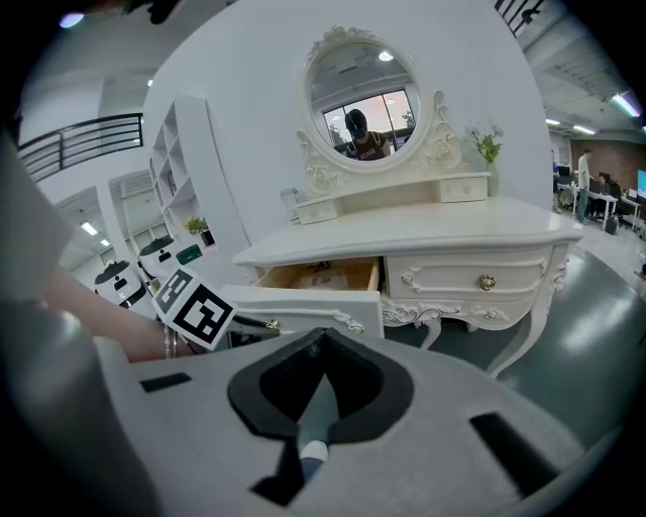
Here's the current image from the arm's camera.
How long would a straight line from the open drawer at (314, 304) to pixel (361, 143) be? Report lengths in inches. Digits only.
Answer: 25.9
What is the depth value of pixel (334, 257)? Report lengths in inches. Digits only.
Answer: 12.9
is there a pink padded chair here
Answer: no
